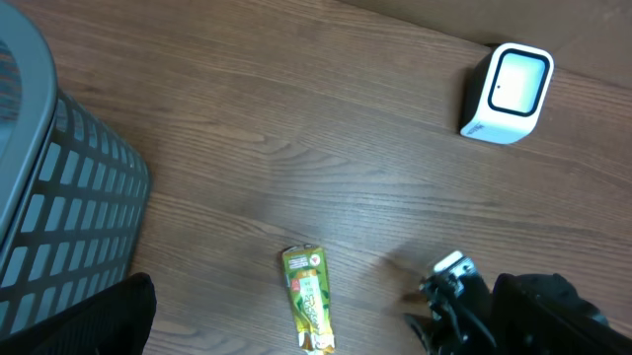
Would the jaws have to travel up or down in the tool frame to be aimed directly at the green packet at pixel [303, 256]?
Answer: Down.
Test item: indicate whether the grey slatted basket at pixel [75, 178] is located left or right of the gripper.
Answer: Left.
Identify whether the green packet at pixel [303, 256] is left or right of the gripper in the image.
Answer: Left.
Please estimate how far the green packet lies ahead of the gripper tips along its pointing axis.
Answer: 10.2 inches.
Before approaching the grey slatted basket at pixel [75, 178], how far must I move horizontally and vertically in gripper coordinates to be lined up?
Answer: Left by 7.6 inches / down by 1.5 inches.
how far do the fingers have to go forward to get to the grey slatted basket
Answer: 6.1 inches.
